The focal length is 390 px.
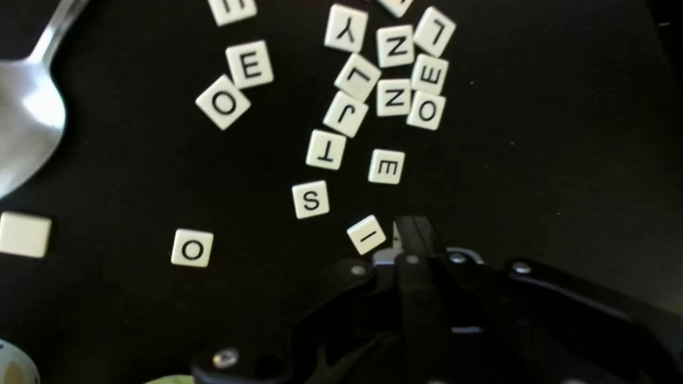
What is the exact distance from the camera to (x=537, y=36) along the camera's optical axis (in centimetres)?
23.0

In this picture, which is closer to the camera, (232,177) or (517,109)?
(232,177)

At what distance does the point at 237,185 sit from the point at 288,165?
0.03 m

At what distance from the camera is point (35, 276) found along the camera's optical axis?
0.627 feet

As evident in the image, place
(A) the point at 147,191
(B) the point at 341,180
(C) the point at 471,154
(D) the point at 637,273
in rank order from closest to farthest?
1. (A) the point at 147,191
2. (B) the point at 341,180
3. (C) the point at 471,154
4. (D) the point at 637,273

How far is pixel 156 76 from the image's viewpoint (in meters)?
0.18

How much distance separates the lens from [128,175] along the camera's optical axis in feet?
0.62

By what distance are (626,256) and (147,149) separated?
34.4 centimetres

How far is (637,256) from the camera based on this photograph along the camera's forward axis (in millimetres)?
309

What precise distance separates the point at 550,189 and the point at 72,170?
28.0 centimetres

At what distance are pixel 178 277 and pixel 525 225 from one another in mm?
223

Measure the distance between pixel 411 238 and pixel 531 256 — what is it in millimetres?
175

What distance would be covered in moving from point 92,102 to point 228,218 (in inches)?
3.23

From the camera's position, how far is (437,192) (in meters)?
0.24

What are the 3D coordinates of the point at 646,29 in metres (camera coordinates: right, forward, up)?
(0.192, 0.250, 0.106)

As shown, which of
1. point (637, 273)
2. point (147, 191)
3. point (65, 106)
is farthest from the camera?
point (637, 273)

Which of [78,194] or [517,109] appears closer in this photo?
[78,194]

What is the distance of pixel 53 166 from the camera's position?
18.0 cm

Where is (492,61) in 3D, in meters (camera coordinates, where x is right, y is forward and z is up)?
(0.085, 0.227, 0.077)

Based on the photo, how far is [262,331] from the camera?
9.3 cm

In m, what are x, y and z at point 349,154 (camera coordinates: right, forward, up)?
(0.003, 0.218, 0.023)

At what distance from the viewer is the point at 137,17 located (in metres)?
0.17

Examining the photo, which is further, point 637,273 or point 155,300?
point 637,273
